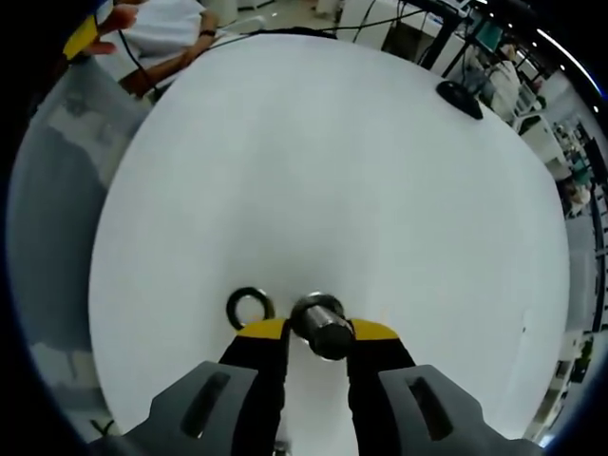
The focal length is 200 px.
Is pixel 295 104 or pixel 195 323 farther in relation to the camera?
pixel 295 104

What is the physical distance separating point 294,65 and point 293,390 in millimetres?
356

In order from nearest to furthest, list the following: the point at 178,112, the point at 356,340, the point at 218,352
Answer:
1. the point at 356,340
2. the point at 218,352
3. the point at 178,112

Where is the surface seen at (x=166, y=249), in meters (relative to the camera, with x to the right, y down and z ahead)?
(-0.117, 0.014, 0.133)

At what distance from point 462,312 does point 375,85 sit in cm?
28.5

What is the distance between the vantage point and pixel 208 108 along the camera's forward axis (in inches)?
6.74

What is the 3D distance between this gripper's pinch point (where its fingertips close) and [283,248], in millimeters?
58

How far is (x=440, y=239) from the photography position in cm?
15.9

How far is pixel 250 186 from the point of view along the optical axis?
0.500 feet

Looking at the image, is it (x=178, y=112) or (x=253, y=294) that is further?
(x=178, y=112)

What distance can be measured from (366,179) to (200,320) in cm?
17.5

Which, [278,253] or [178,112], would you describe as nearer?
[278,253]

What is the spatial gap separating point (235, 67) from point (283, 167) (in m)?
0.197

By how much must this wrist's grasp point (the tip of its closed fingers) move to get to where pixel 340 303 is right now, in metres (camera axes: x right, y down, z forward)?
(0.017, -0.011, 0.010)

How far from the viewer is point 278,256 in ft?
0.465

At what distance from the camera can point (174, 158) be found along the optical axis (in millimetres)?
153

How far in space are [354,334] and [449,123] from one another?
11.64 inches

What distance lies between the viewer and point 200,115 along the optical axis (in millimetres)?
168

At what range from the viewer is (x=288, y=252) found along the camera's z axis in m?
0.143

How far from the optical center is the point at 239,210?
147mm

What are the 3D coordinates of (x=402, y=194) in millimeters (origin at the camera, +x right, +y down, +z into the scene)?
(81, -34, 165)

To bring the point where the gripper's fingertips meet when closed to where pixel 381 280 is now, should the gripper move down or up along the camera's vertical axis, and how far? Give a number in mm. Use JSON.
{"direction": "up", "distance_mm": 25}

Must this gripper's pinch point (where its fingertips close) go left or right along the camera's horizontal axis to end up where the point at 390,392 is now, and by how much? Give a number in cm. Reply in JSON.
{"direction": "right", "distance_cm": 2.1}

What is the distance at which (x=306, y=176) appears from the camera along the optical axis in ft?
0.522

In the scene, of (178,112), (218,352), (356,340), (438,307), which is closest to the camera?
(356,340)

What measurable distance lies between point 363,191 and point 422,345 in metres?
0.143

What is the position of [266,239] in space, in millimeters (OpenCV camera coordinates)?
(-32, 6, 143)
